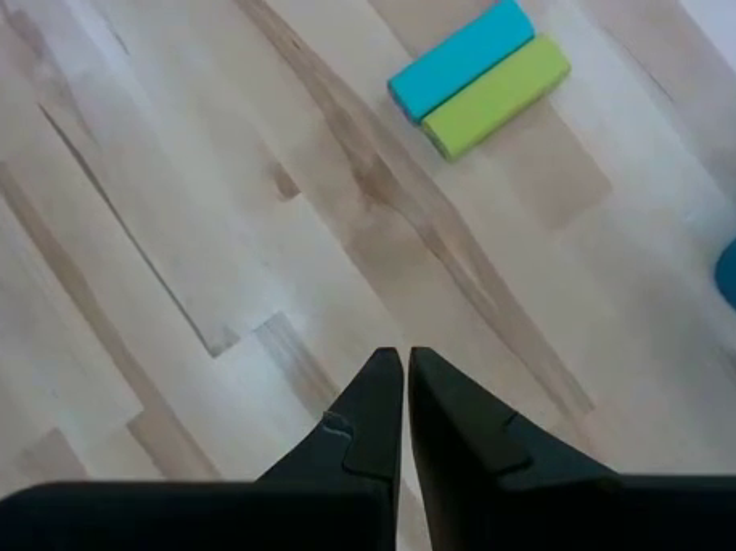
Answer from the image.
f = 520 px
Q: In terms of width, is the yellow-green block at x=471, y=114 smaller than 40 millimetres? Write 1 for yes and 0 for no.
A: 1
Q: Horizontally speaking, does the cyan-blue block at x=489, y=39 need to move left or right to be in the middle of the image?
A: left
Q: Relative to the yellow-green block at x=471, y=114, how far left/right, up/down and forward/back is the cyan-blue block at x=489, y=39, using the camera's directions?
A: right 9 millimetres, up 39 millimetres, forward 2 millimetres
